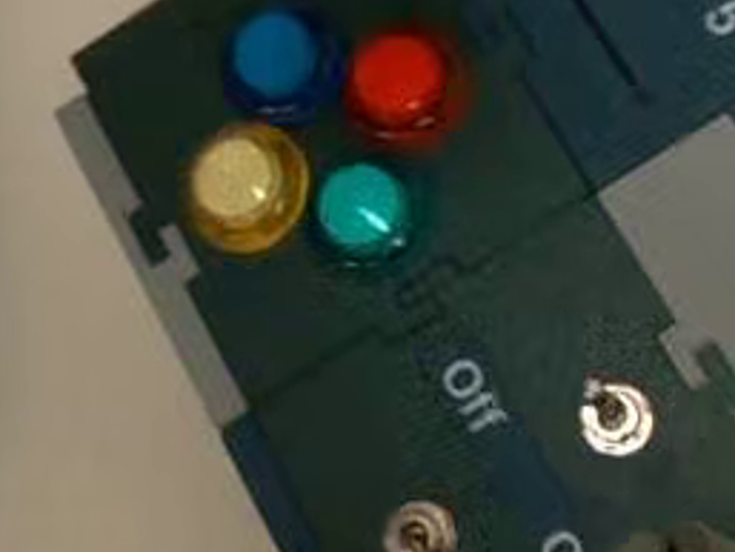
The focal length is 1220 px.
State how much farther from the camera the surface at (58,419) is than the surface at (490,155). [metres]

0.121 meters

How far off is the surface at (556,158) from the surface at (58,419)? [metres]

0.207 meters

camera to the surface at (556,158) distance pls
[metres]

0.296 meters

